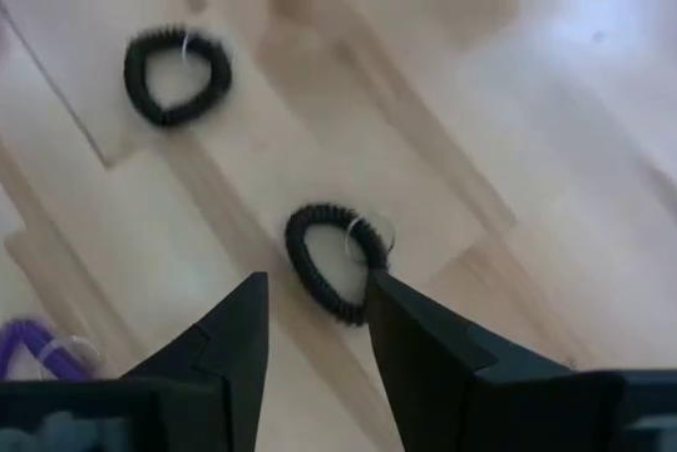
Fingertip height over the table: 76 millimetres
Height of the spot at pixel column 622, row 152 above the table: 0 millimetres
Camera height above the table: 186 millimetres
